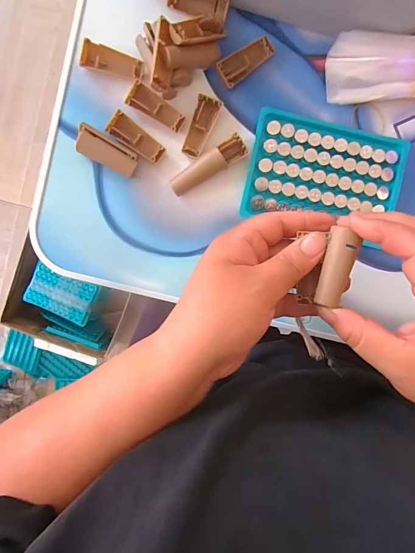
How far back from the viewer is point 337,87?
0.286m

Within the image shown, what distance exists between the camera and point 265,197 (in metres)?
0.298

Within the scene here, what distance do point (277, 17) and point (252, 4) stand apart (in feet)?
0.076

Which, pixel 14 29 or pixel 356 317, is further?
pixel 14 29

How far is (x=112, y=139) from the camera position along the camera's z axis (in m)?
0.282

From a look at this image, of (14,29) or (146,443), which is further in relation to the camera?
(14,29)

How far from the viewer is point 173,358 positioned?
0.639 ft

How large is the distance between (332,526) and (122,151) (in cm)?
28.2

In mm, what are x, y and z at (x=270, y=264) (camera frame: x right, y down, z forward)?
(38, -7, 211)

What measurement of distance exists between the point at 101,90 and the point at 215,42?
4.02 inches

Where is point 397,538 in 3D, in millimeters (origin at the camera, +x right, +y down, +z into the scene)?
(92, 127, 168)

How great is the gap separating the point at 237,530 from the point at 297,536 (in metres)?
0.031

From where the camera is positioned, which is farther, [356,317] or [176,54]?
[176,54]

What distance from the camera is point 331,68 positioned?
28.3 centimetres

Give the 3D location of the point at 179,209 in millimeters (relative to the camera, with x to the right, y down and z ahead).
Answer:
(-24, -57, 299)

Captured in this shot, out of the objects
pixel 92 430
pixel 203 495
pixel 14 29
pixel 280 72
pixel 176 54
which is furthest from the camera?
pixel 14 29

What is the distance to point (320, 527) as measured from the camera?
16.8cm

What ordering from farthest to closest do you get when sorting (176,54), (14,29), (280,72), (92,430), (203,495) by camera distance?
(14,29), (280,72), (176,54), (92,430), (203,495)

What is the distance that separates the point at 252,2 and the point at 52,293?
1.901 ft

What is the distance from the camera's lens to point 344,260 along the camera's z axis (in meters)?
0.213

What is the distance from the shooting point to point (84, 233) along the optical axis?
29.9cm

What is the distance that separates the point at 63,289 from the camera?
2.223 feet
